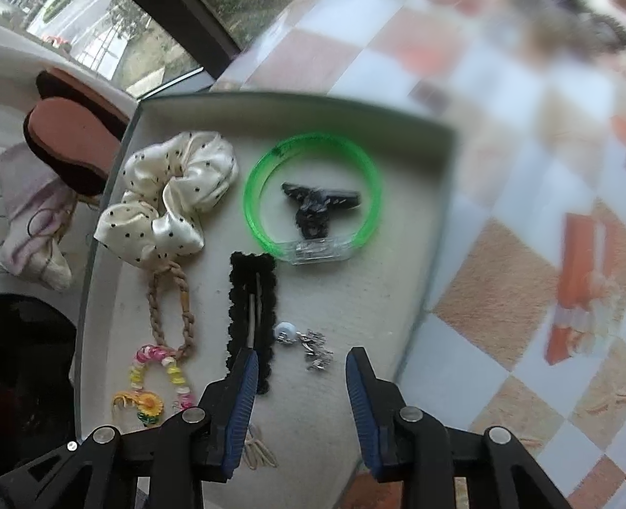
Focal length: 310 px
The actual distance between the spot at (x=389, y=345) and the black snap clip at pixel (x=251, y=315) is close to 3.1 in.
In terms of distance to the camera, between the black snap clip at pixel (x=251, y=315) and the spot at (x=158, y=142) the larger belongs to the spot at (x=158, y=142).
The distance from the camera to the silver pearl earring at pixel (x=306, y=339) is 6.5 in.
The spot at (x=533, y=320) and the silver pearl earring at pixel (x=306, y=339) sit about 5.3 in from each other.
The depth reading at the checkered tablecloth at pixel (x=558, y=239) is 5.5 in.
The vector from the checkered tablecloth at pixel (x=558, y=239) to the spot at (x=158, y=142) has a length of 11.1 in.
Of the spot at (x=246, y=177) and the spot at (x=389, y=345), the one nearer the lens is the spot at (x=389, y=345).
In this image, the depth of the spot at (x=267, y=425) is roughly 6.5 in.
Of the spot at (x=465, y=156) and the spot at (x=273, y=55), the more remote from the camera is the spot at (x=273, y=55).
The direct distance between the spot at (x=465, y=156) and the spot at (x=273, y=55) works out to 6.1 in.
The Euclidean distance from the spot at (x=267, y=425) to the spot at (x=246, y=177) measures 6.1 in.
